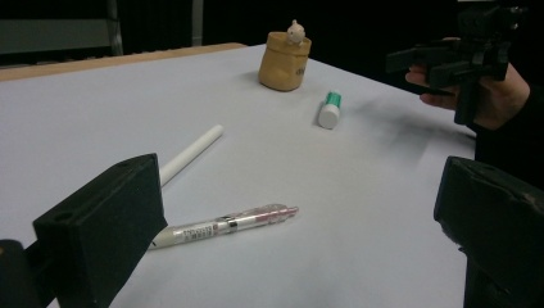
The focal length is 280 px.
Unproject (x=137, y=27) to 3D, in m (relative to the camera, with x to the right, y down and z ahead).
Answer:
(-0.985, -0.933, 2.034)

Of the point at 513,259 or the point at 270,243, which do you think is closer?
the point at 513,259

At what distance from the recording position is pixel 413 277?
0.647 ft

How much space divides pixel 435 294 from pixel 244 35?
4.759ft

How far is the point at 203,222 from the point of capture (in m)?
0.196

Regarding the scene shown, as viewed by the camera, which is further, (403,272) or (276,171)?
(276,171)

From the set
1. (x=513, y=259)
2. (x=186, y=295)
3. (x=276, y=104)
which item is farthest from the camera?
(x=276, y=104)

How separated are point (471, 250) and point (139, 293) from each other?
161 mm

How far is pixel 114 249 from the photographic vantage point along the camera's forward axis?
0.213 feet

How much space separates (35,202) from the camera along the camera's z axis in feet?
0.639

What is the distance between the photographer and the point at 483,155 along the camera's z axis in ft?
1.377

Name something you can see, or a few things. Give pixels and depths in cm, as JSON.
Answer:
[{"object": "pen", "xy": [225, 225], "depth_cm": 19.9}]

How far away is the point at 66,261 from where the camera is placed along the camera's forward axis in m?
0.055

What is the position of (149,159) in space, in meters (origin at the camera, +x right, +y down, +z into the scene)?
(-0.035, 0.002, 0.079)

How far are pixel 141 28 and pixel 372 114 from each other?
85.23 inches

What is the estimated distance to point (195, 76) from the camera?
1.483ft

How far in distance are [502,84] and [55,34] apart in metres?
1.900

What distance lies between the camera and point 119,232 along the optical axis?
6.7cm
